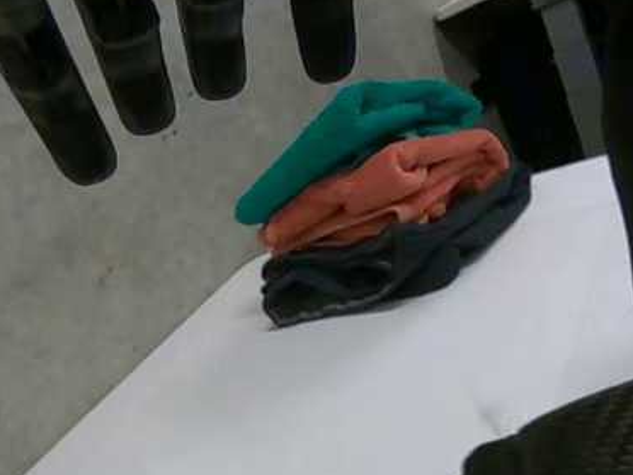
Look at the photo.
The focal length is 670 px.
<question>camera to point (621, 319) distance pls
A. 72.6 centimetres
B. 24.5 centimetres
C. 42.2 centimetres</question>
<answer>C.</answer>
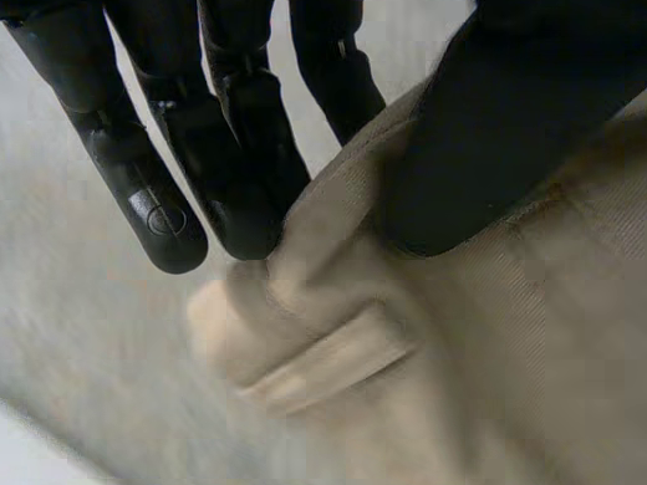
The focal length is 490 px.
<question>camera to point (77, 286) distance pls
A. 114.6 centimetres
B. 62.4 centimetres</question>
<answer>B.</answer>
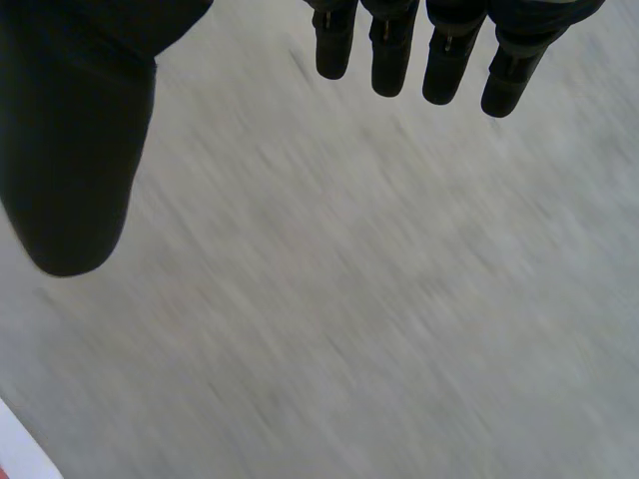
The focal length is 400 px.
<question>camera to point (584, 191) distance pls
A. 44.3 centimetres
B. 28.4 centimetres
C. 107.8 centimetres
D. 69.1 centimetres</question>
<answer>D.</answer>
